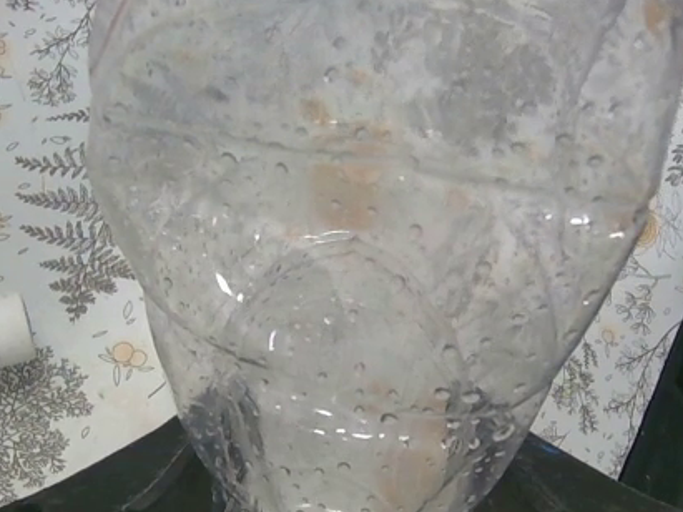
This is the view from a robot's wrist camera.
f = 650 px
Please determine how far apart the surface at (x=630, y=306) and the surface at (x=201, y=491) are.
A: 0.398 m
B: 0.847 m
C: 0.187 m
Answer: A: 0.398 m
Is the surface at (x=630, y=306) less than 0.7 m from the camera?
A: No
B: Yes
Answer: B: Yes
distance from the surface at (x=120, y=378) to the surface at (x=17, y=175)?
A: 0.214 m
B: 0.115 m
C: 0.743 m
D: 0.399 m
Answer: B: 0.115 m
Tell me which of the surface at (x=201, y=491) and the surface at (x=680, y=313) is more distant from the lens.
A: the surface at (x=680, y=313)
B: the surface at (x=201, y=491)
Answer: A: the surface at (x=680, y=313)
